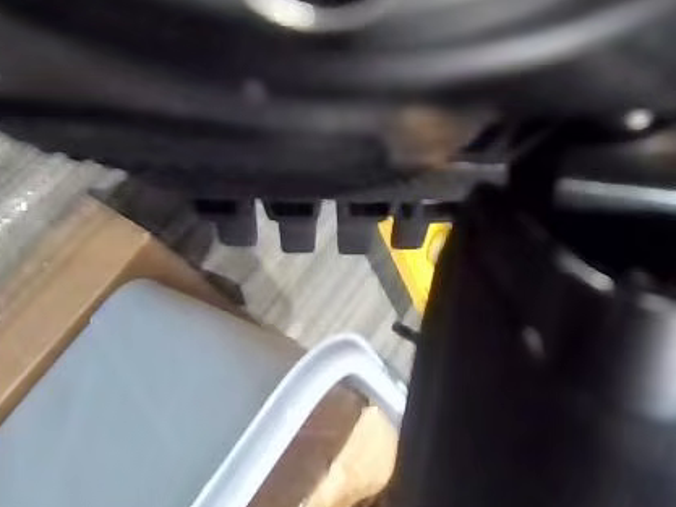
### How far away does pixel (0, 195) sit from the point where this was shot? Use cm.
67.4

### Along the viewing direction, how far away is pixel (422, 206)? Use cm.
10.0

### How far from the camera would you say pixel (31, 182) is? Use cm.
69.9

